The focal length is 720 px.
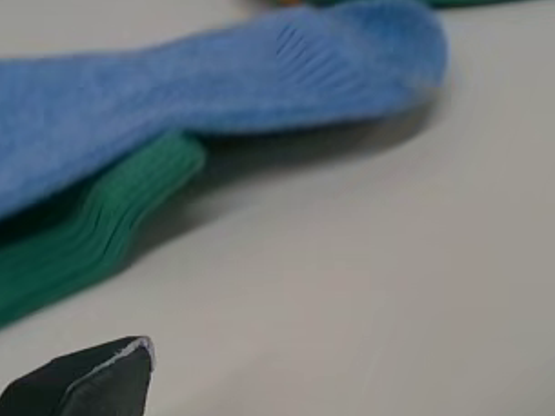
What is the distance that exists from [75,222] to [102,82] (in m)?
0.054

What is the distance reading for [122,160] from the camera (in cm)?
16.2

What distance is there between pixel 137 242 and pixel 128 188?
2.2cm

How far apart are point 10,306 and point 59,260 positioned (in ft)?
0.045

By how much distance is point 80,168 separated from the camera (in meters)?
0.165

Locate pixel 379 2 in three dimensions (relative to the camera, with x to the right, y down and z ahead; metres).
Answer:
(0.029, -0.056, 0.205)

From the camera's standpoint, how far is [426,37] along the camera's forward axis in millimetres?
194

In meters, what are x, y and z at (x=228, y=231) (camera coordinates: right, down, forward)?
(-0.011, 0.006, 0.175)

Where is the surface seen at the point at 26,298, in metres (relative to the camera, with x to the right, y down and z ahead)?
(-0.053, 0.020, 0.157)

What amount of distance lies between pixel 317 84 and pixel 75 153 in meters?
0.062

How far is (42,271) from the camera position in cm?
15.9

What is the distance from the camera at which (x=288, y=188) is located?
184mm

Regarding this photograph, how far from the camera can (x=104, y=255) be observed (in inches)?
6.30

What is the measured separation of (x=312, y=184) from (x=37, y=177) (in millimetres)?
65

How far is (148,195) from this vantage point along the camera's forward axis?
0.519 ft

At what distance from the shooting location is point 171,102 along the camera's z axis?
18.1 cm

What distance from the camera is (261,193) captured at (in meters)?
0.184

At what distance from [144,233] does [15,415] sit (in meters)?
0.109
